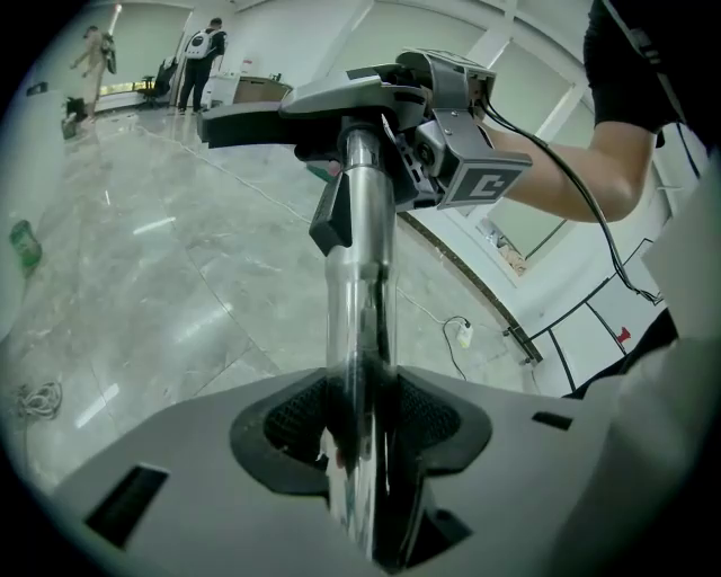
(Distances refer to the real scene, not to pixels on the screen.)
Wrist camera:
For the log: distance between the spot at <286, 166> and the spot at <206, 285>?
136.0 centimetres

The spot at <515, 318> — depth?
157.2 centimetres

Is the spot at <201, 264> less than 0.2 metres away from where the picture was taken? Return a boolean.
false

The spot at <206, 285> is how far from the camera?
40.7 centimetres

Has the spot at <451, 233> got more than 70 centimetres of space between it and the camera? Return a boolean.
true

